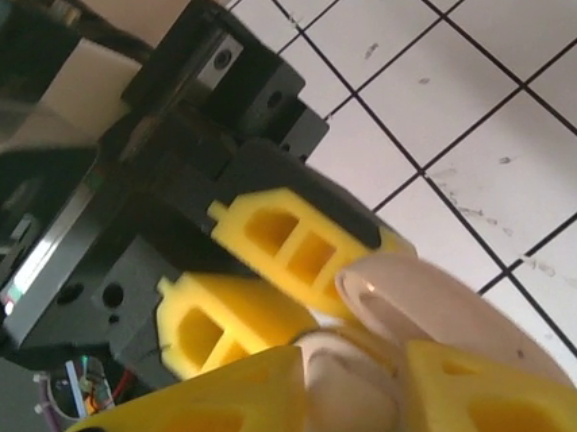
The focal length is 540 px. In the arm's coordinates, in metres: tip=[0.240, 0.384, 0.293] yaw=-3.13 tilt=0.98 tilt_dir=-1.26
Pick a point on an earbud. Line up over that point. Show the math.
Earbud: pixel (349, 404)
Where the gripper would land: (356, 371)
Gap right in the image ≈ -0.001 m
Gap up in the image ≈ -0.005 m
Image right, in the arm's axes = (cos(yaw), sin(yaw)) = (cos(-3.13), sin(-3.13)) = (-1.000, -0.012)
Image up, in the arm's axes = (-sin(yaw), cos(yaw)) = (0.012, -1.000)
Move = gap right * image right + gap up * image up = -0.001 * (-1.000, -0.012) + (-0.005) * (0.012, -1.000) = (0.001, 0.005) m
Goal = tip + move = (0.240, 0.384) + (0.001, 0.005) = (0.241, 0.389) m
Length of the move = sqrt(0.001^2 + 0.005^2) = 0.005 m
Already lined up (within 0.02 m)? 0.005 < 0.02, so yes
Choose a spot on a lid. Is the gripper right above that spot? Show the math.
Lid: pixel (450, 312)
Where the gripper would land: (356, 371)
Gap right in the image ≈ 0.018 m
Gap up in the image ≈ 0.009 m
Image right, in the arm's axes = (cos(yaw), sin(yaw)) = (cos(-3.13), sin(-3.13)) = (-1.000, -0.012)
Image up, in the arm's axes = (-sin(yaw), cos(yaw)) = (0.012, -1.000)
Move = gap right * image right + gap up * image up = 0.018 * (-1.000, -0.012) + 0.009 * (0.012, -1.000) = (-0.018, -0.009) m
Goal = tip + move = (0.240, 0.384) + (-0.018, -0.009) = (0.222, 0.375) m
Length of the move = sqrt((-0.018)^2 + (-0.009)^2) = 0.02012 m
Lined up (within 0.02 m)? 0.02012 >= 0.02, so no
